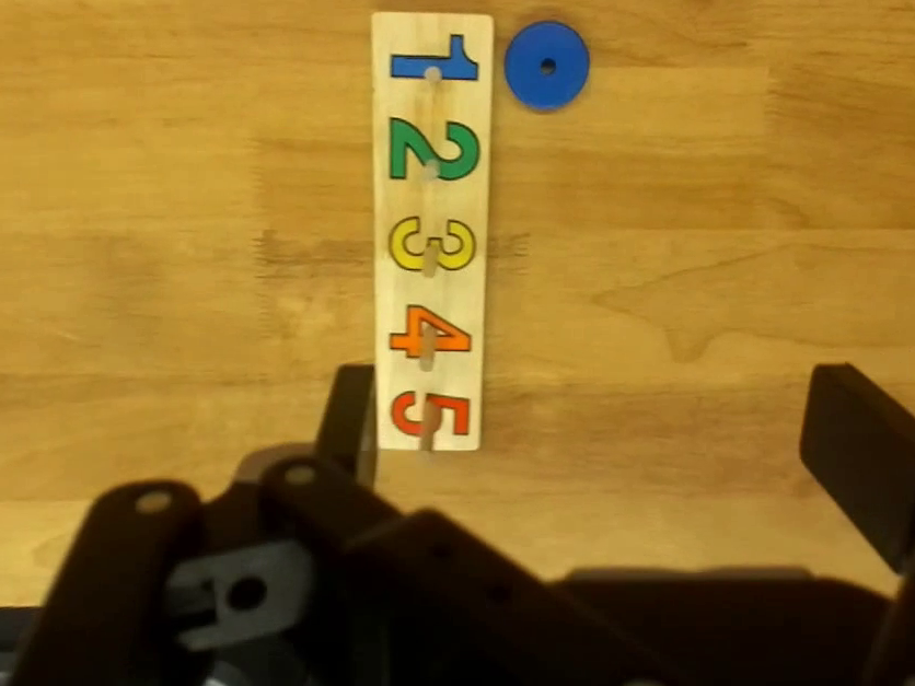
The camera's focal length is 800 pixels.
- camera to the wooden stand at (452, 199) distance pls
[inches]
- 15.4 inches
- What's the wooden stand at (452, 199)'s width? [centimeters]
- 5.6 centimeters
